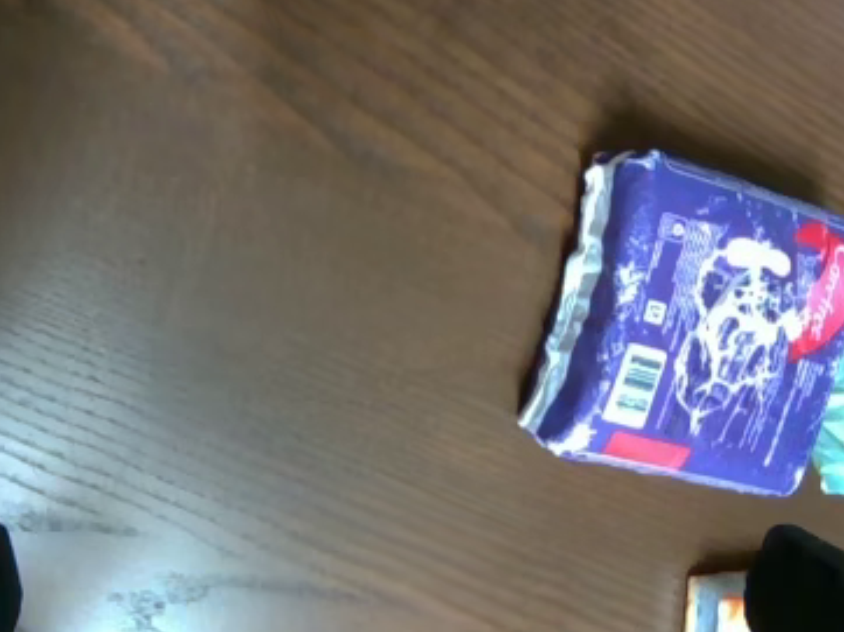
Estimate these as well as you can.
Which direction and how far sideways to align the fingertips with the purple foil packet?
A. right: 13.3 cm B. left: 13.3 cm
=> A
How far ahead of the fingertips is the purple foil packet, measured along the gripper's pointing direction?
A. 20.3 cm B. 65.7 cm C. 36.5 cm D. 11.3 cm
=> A
